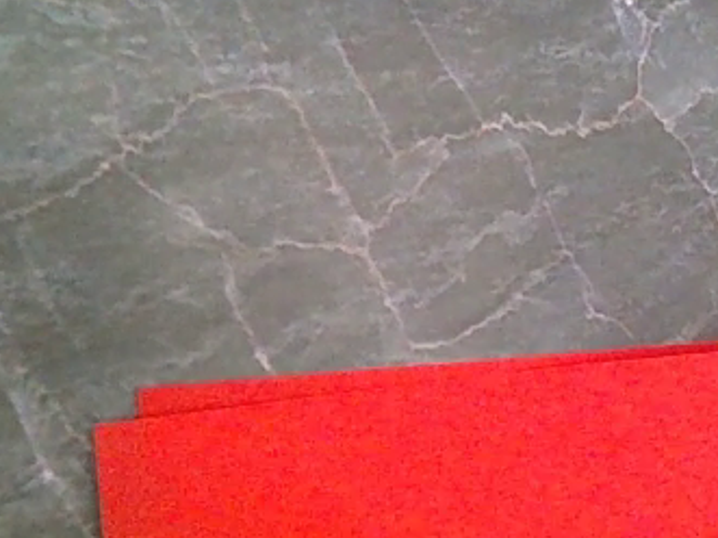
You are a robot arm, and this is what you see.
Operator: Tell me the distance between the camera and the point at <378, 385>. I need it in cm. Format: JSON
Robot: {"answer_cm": 8.8}
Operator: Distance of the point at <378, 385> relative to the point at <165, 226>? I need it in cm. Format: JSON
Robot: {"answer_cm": 2.6}
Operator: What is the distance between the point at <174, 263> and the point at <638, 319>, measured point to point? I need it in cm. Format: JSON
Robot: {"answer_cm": 5.6}
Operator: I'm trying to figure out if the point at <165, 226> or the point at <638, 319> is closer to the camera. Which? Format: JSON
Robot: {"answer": "point at <165, 226>"}
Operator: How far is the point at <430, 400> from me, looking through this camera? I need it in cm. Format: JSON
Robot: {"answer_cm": 9.0}
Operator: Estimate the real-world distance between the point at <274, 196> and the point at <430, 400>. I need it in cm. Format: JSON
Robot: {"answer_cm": 2.7}
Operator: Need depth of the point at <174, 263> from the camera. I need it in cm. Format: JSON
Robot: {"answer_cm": 8.1}
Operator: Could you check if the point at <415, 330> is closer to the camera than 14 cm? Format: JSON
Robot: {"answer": true}
